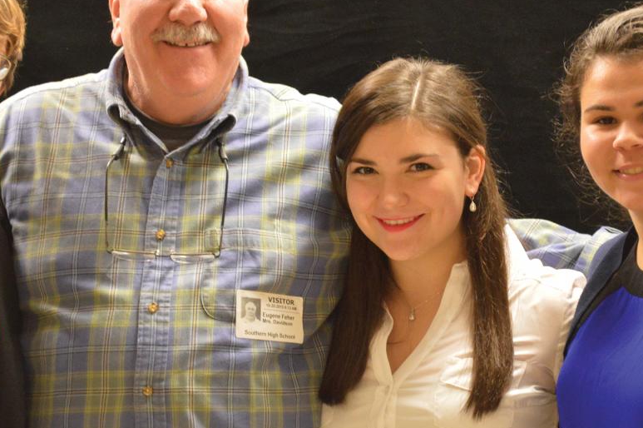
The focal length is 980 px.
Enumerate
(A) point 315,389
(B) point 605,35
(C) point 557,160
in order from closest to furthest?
(B) point 605,35 → (A) point 315,389 → (C) point 557,160

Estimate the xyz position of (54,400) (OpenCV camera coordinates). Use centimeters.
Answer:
(-65, 46, 240)

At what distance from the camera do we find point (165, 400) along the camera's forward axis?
2.35 meters

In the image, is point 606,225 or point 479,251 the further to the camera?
point 606,225

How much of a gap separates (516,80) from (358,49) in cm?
50

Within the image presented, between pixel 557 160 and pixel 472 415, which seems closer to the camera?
pixel 472 415

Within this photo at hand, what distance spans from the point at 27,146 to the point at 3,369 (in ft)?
2.02

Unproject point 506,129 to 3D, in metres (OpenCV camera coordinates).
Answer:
(0.58, -0.26, 3.06)

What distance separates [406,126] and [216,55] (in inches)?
22.1

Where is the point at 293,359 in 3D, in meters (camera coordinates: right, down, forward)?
(-0.07, 0.36, 2.47)

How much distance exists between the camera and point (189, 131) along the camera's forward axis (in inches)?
103

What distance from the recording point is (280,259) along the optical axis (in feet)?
8.12

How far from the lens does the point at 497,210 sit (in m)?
2.51

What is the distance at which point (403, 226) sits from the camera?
238 cm

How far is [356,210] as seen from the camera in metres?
2.42

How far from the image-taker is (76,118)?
2613 millimetres

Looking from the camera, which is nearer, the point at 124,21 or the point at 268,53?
the point at 124,21

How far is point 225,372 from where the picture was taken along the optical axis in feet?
7.82

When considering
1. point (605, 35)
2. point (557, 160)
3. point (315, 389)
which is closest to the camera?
point (605, 35)

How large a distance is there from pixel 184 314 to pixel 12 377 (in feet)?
1.39

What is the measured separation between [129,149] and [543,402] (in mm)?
1219

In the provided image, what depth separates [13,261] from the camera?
2488 millimetres

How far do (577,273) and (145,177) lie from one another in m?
1.13
